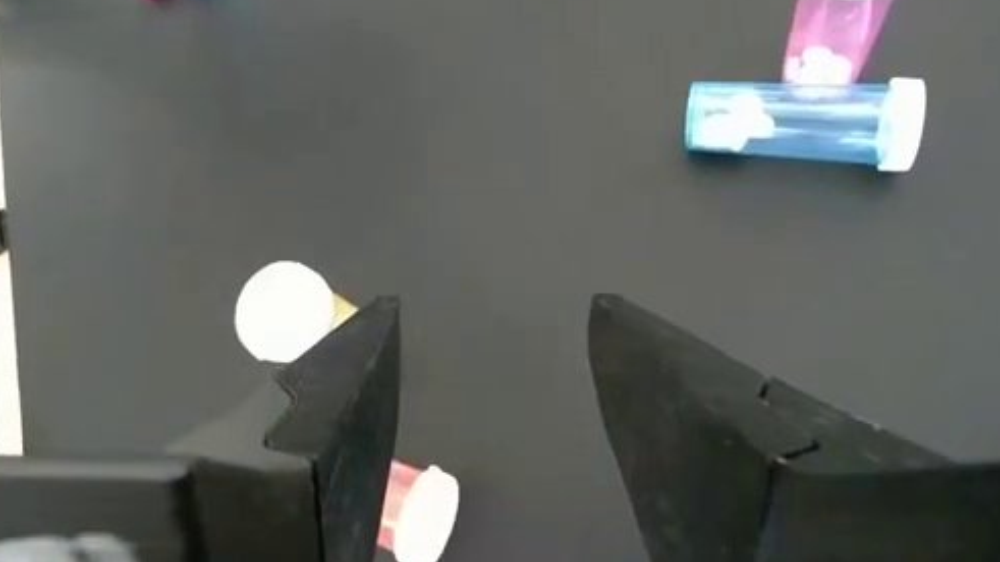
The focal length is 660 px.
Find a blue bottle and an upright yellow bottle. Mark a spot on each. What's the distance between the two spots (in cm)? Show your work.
Blue bottle: pixel (805, 123), depth ≈ 19.7 cm
Upright yellow bottle: pixel (282, 310), depth ≈ 17.7 cm
Difference in the image plane ≈ 16.2 cm
Depth difference = 19.7 - 17.7 = 2.0 cm
Distance = √(difference in the image plane² + depth difference²) = √(16.2² + 2.0²) = 16.3 cm
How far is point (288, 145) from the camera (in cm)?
28.1
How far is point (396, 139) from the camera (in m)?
0.26
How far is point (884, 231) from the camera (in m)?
0.19
